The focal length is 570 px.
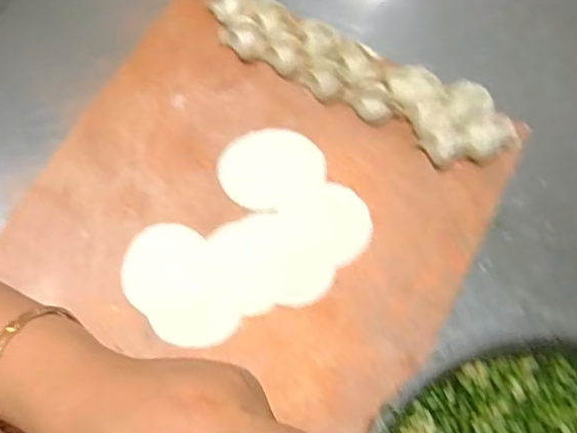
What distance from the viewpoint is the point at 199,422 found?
0.201 metres

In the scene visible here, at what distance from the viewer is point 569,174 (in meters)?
0.585

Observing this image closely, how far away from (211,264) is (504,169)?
0.277 metres

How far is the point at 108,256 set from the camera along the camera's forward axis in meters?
0.459

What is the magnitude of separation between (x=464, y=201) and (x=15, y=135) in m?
0.407

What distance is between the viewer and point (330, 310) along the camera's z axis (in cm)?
47.0

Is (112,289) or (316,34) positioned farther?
(316,34)

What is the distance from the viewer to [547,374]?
1.387ft

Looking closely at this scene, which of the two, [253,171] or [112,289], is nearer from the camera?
[112,289]

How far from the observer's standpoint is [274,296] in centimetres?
46.7

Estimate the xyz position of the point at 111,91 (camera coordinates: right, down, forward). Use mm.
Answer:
(-166, -117, 519)

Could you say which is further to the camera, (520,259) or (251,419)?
(520,259)

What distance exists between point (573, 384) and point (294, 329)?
0.195 m

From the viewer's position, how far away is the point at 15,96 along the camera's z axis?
0.515 meters

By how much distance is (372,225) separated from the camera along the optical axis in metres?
0.507

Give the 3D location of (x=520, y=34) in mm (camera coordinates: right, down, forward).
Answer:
(223, -177, 605)

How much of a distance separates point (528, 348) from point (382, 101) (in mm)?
238

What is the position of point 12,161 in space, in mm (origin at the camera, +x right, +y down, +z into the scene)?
(-250, -50, 488)

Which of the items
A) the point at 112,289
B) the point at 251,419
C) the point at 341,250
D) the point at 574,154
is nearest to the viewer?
the point at 251,419

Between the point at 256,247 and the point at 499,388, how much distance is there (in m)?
0.205

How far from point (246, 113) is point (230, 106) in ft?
0.055

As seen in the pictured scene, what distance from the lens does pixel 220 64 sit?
21.44 inches

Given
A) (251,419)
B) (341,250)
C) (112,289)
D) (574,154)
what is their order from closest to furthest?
(251,419) < (112,289) < (341,250) < (574,154)
